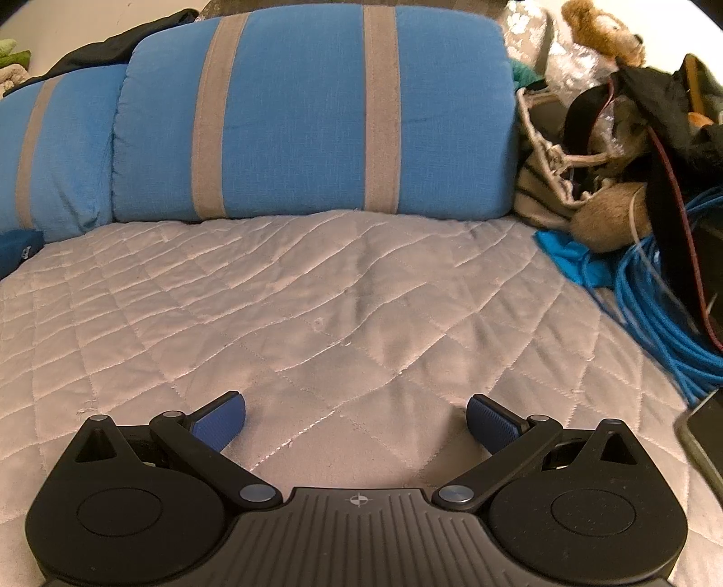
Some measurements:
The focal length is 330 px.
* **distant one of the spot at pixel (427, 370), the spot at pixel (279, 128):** The spot at pixel (279, 128)
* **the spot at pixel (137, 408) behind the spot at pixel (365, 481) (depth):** 27 millimetres
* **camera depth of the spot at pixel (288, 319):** 214 millimetres
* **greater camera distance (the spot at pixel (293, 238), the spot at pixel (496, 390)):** The spot at pixel (293, 238)
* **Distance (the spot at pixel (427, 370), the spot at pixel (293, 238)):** 197 millimetres
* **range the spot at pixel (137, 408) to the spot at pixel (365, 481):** 118 millimetres
